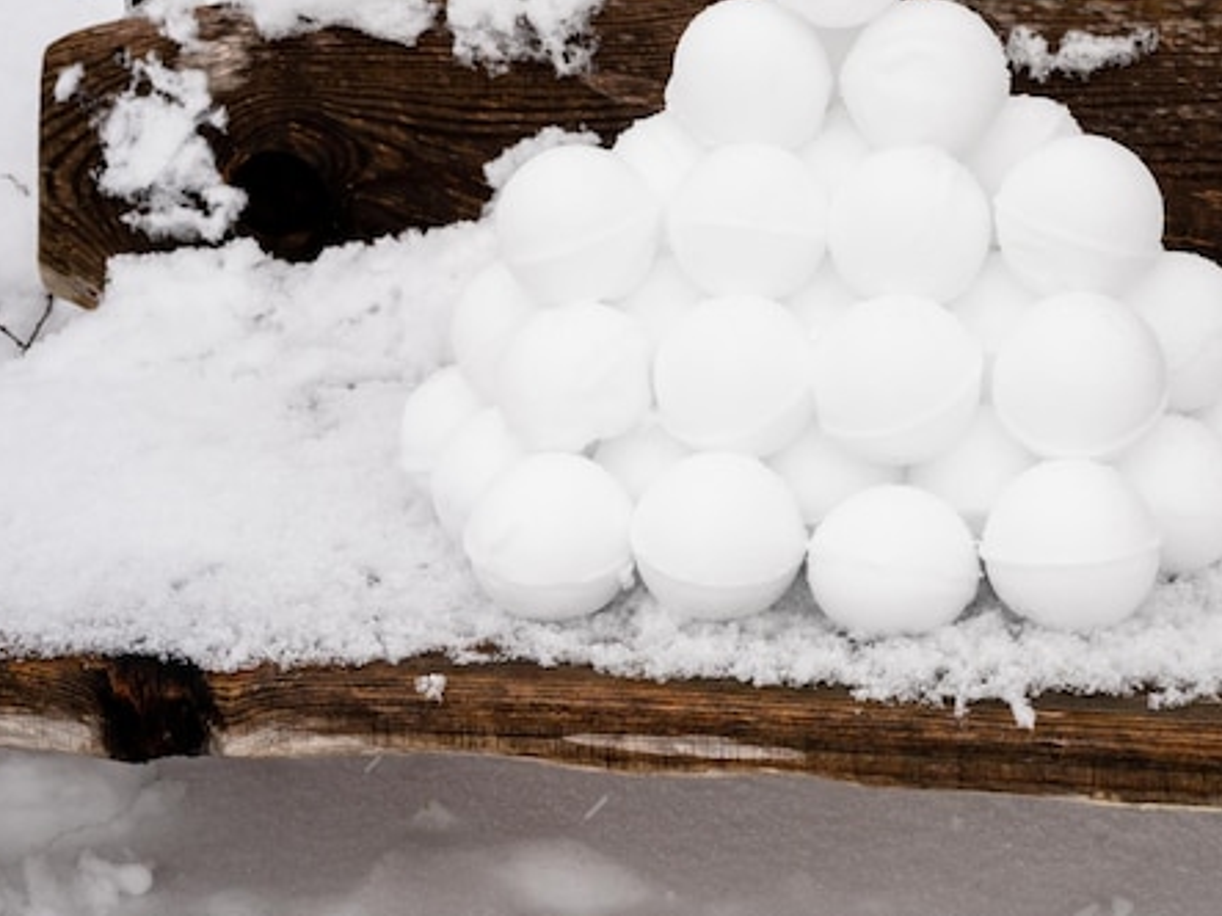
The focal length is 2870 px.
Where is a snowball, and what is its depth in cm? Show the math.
Location: (1079, 216)
Edge pixels: (997, 219), (1162, 213)
Span in pixels = sqrt((1162 - 997)^2 + (219 - 213)^2) = 165 px
Actual span: about 6.9 cm
Distance = focal length * actual span / span in pixels = 2870 * 6.9 / 165 = 120.0 cm
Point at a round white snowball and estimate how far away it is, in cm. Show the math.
Location: (718, 536)
Edge pixels: (635, 555), (801, 517)
Span in pixels = sqrt((801 - 635)^2 + (555 - 517)^2) = 170 px
Actual span: about 6.9 cm
Distance = focal length * actual span / span in pixels = 2870 * 6.9 / 170 = 116.5 cm
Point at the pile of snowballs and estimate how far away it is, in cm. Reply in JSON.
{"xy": [848, 329], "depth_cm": 117.5}
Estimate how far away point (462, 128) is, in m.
1.524
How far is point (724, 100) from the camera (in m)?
1.209
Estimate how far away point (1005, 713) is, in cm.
111.4
